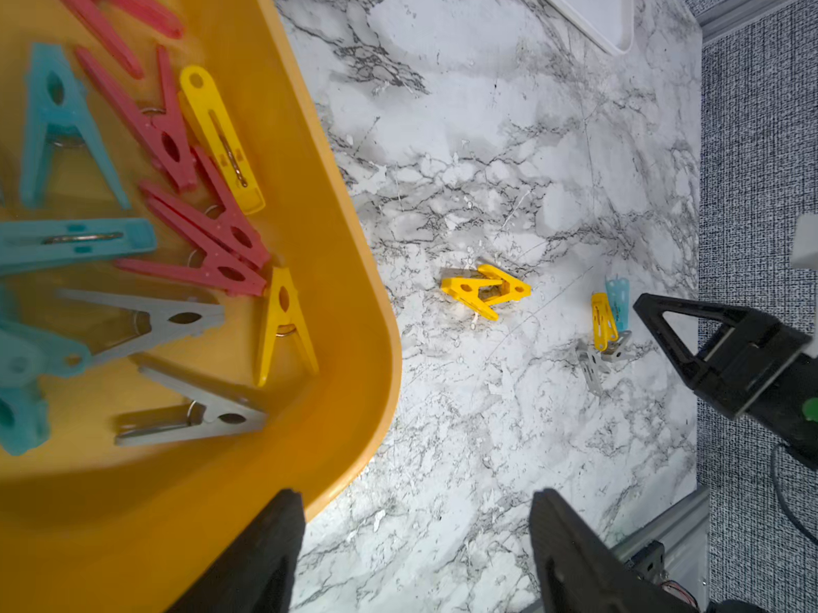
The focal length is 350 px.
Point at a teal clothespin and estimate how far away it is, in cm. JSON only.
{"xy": [5, 247], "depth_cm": 11.4}
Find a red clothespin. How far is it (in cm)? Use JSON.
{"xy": [160, 24], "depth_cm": 14.4}
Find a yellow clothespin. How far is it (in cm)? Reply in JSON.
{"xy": [212, 127], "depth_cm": 14.3}
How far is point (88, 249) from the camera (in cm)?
12.7
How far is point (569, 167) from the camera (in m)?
0.33
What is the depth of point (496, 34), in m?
0.27
